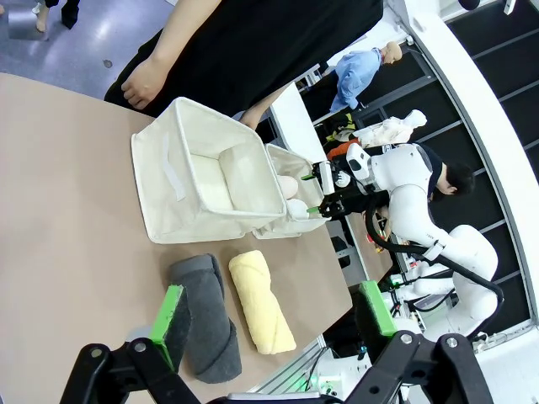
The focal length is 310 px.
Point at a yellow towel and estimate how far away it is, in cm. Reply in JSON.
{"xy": [272, 337], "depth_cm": 56.3}
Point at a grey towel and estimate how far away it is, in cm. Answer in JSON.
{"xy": [212, 351], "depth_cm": 41.8}
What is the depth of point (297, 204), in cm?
93.2
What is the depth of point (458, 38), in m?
4.257
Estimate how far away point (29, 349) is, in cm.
24.5
